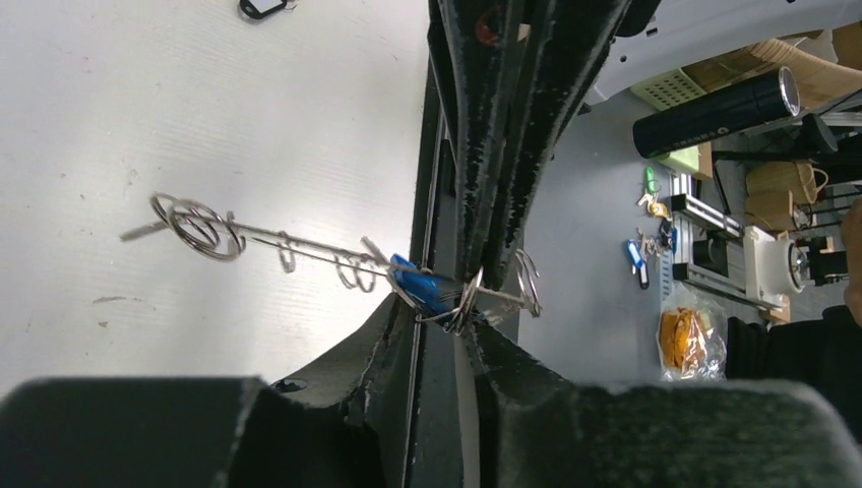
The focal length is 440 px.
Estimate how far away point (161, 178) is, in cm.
32.1
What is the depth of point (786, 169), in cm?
335.0
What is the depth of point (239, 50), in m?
0.366
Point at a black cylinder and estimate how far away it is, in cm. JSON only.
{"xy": [758, 101], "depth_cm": 60.2}
